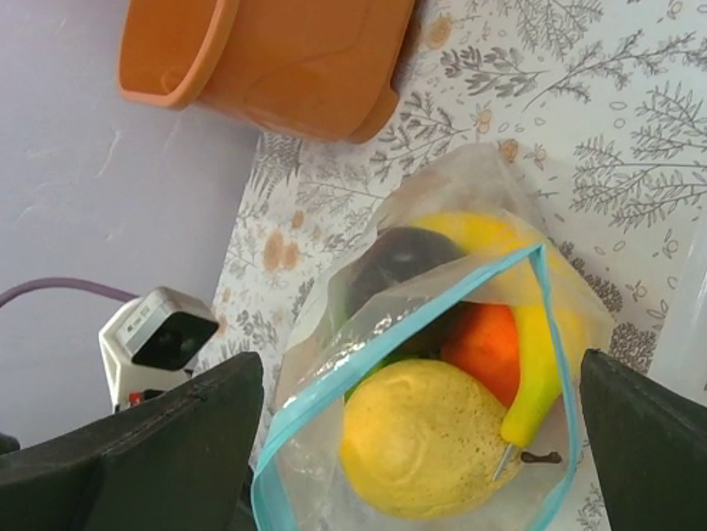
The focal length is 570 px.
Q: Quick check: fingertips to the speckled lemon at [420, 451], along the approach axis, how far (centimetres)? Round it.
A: 2 cm.
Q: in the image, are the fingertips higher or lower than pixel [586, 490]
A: Higher.
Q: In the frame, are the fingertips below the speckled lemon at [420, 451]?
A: No.
